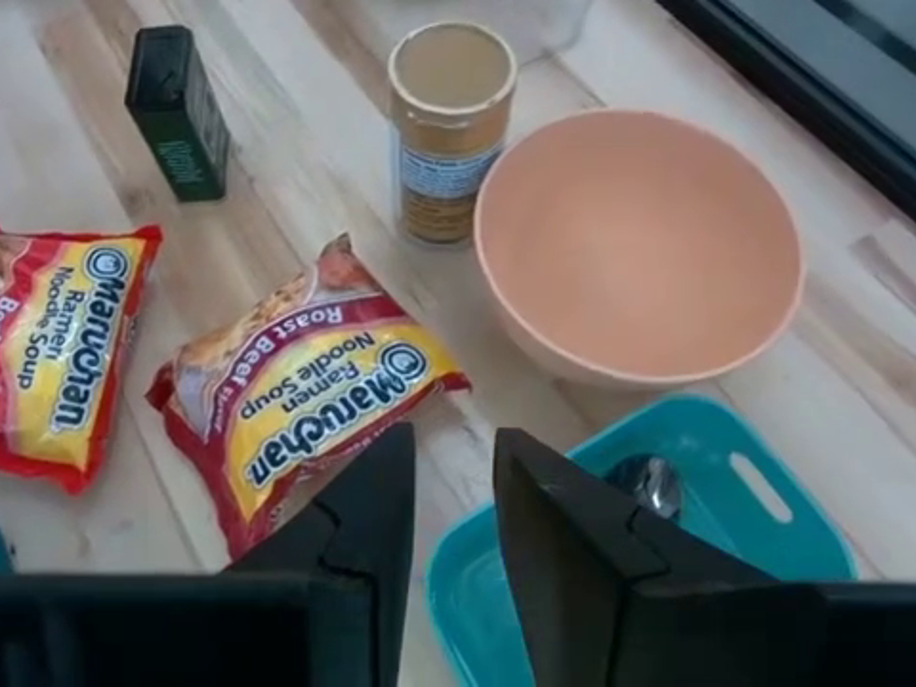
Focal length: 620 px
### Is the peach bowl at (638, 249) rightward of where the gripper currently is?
Yes.

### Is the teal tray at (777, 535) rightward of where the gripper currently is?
Yes.

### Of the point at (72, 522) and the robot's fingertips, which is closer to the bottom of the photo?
The point at (72, 522).

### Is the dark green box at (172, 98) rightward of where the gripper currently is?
No.

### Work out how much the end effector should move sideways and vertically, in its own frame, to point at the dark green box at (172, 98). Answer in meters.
left: 0.13, then up: 0.06

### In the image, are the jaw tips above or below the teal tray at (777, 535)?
Above.

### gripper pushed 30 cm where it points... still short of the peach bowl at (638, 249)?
No.

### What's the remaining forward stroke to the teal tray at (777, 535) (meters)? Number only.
0.12

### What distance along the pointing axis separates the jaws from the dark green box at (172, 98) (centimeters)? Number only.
24

